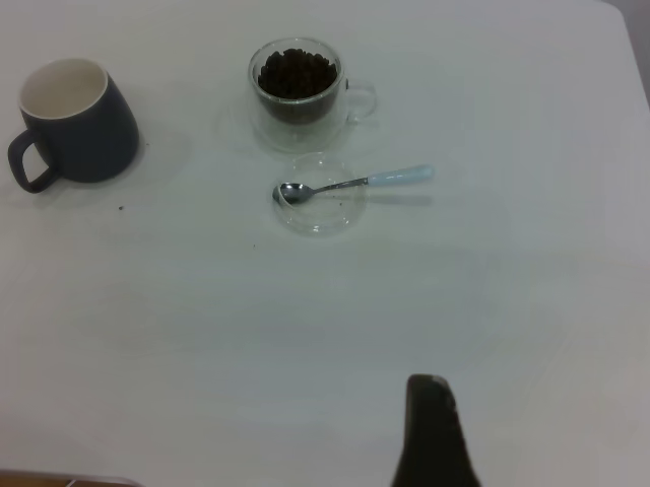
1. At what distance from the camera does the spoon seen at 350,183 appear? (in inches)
22.9 inches.
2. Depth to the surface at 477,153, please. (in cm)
59.7 centimeters.
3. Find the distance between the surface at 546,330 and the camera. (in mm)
499 millimeters.
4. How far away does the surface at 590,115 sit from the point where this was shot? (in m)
0.619 meters.
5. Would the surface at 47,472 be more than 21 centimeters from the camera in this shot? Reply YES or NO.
YES.
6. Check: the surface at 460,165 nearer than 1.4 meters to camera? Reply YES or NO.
YES.
